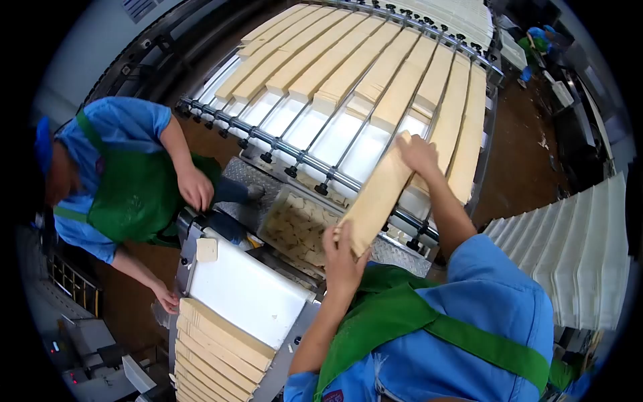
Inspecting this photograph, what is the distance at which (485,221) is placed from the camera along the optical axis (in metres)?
1.578

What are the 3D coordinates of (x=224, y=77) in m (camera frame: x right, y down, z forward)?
(-0.479, -0.608, 0.716)

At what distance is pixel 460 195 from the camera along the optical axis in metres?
0.477

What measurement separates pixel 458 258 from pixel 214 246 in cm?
65.3

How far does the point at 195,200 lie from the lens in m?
0.444

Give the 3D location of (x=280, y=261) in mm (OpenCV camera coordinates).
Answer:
(-357, 385, 1468)

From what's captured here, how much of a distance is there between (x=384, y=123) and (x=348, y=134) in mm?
111

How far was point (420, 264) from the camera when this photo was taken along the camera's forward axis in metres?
1.357

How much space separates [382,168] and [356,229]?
155 millimetres

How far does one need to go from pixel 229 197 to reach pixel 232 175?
0.534m

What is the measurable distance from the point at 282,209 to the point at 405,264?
3.166 ft

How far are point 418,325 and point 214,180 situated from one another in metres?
0.924

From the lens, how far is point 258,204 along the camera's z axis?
4.928 ft

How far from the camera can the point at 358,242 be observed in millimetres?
396

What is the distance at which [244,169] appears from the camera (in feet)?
5.073

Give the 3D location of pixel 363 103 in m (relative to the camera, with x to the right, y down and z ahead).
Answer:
(0.111, -0.331, 0.578)

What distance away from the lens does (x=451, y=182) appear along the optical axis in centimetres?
48.5

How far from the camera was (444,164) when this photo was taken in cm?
49.3
